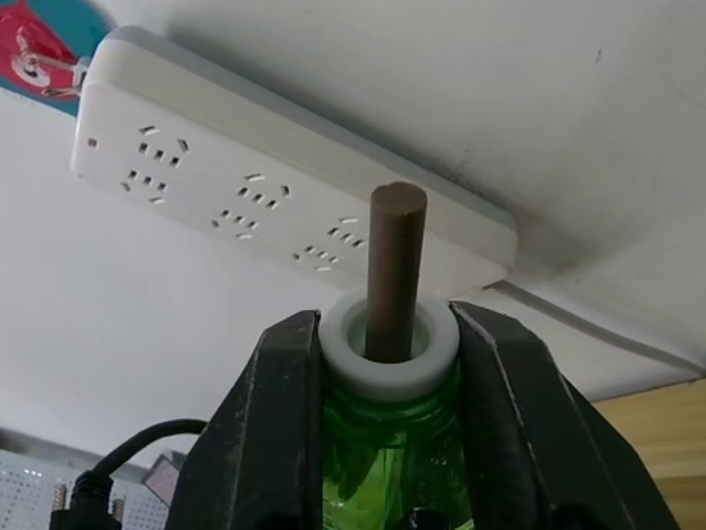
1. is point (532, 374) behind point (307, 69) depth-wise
No.
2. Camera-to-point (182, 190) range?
0.240m.
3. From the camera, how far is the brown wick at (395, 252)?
0.079m.
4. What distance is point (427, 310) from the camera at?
0.092m.
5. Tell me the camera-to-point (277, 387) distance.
0.072m.
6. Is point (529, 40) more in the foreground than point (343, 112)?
Yes.
